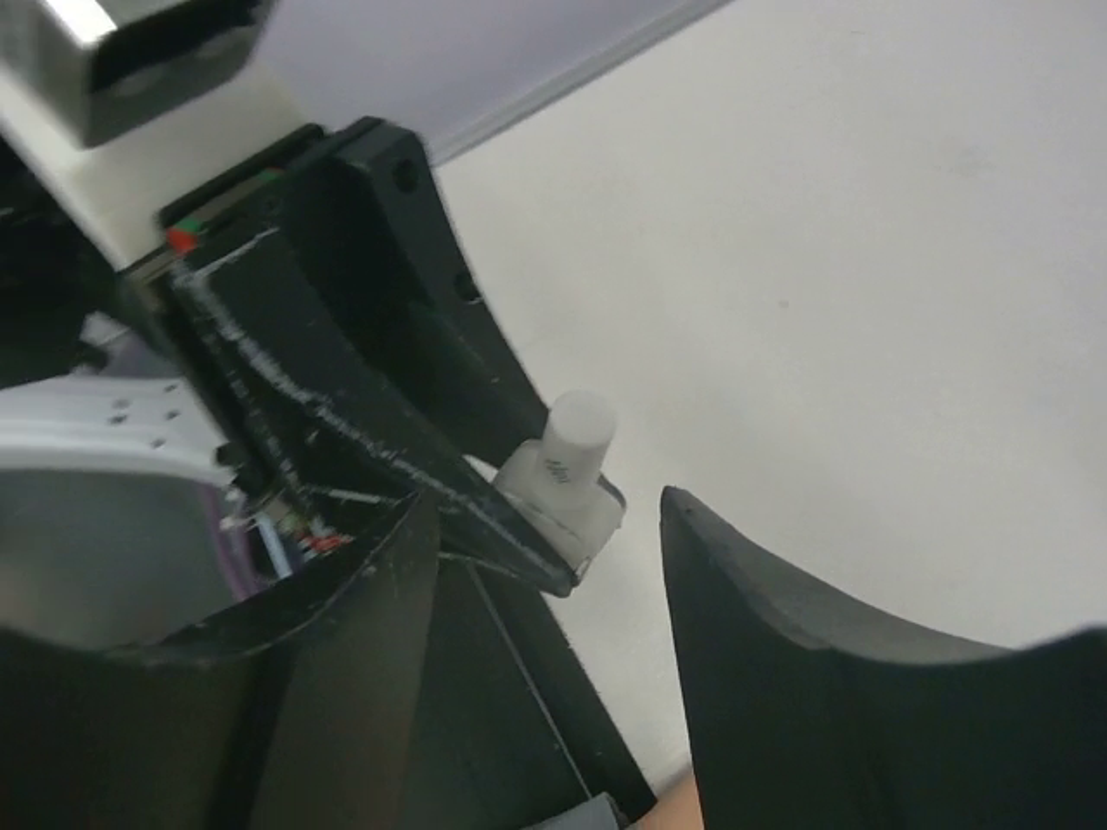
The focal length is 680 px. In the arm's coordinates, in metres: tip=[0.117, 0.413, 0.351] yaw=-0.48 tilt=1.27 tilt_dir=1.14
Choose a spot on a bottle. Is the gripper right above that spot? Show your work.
Bottle: at (563, 483)
Going straight down, the gripper lands at: (572, 538)
Offset right in the picture: about 0.000 m
Offset up in the picture: about 0.011 m
Picture right, in the arm's axes = (cos(yaw), sin(yaw)) = (cos(-0.48), sin(-0.48)) = (0.887, -0.462)
Picture up, in the arm's axes = (-sin(yaw), cos(yaw)) = (0.462, 0.887)
Move = offset right * picture right + offset up * picture up = 0.000 * (0.887, -0.462) + 0.011 * (0.462, 0.887) = (0.005, 0.010) m
Goal = tip + move = (0.117, 0.413) + (0.005, 0.010) = (0.122, 0.423) m
Distance to move = sqrt(0.005^2 + 0.010^2) = 0.011 m
Lined up (within 0.02 m)? 0.011 < 0.02, so yes
